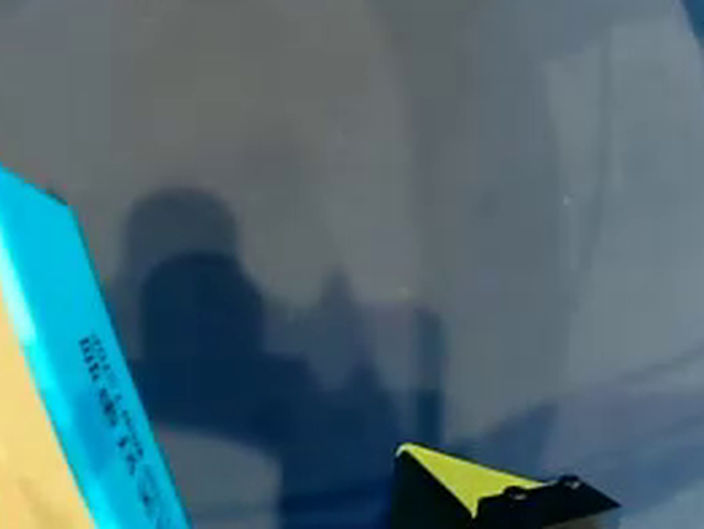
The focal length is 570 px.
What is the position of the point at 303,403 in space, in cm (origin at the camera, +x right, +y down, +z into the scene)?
(-2.7, 8.4, 34.0)

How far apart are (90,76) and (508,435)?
1.195ft

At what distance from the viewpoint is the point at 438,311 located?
0.365 meters

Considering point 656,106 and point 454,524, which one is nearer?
point 454,524

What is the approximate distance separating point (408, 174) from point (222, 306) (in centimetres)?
14.4

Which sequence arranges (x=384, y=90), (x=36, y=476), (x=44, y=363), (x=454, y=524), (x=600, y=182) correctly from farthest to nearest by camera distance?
1. (x=600, y=182)
2. (x=384, y=90)
3. (x=36, y=476)
4. (x=44, y=363)
5. (x=454, y=524)

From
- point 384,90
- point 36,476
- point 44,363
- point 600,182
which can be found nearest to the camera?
point 44,363

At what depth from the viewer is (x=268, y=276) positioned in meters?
0.337

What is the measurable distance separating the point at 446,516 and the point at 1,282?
6.40 inches

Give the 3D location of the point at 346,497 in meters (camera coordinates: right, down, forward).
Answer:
(0.003, 0.148, 0.346)

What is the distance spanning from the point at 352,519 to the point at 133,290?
0.664 feet

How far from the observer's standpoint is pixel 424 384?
0.361 meters

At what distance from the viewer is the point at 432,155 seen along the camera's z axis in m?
0.368

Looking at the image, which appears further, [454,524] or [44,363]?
[44,363]

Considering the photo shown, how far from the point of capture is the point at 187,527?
304 mm

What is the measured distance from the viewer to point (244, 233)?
1.095 ft

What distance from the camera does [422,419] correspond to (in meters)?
0.360

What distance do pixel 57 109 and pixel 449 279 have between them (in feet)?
0.884

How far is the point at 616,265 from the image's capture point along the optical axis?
0.407m

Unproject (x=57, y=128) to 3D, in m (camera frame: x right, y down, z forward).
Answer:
(-0.175, -0.084, 0.306)

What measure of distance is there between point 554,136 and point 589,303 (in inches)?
4.79

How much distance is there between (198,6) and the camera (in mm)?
332

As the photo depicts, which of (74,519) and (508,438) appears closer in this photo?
(74,519)
